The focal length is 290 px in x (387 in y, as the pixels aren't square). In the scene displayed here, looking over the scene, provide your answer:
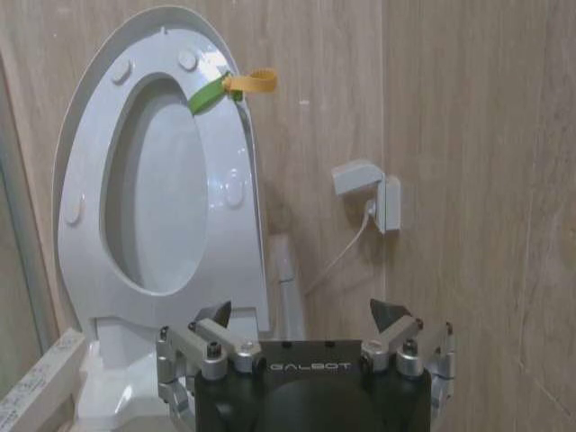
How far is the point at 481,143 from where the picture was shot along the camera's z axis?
0.35 m

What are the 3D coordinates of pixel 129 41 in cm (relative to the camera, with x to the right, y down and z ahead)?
(-32.8, -27.1, 58.6)

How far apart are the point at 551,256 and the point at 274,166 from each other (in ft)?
2.23

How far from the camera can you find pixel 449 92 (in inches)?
16.57

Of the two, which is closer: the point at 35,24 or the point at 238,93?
the point at 238,93

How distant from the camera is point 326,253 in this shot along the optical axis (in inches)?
34.20

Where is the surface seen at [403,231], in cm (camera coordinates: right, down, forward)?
(25.8, 2.1, 65.7)

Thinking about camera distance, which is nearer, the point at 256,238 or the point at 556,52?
the point at 556,52

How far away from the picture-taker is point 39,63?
846 mm

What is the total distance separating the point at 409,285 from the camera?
0.64 meters

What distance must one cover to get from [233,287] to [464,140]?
1.254ft

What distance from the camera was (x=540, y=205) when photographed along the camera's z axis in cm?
26.4

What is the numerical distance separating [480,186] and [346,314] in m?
0.58

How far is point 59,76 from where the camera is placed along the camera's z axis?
2.781ft

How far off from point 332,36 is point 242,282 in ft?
1.89

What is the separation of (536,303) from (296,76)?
68.4 centimetres

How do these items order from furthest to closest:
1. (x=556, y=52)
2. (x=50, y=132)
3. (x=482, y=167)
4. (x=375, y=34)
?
(x=50, y=132) > (x=375, y=34) > (x=482, y=167) > (x=556, y=52)

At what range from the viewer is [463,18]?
0.38m

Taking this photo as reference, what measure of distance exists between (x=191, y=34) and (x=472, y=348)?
63.5 cm

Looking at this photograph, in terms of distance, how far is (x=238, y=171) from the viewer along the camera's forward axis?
48.8 centimetres

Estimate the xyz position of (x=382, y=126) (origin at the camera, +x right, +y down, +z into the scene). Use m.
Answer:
(0.254, -0.192, 0.797)

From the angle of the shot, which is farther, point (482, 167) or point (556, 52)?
point (482, 167)

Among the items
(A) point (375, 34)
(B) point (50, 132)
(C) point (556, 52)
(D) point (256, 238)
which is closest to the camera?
(C) point (556, 52)
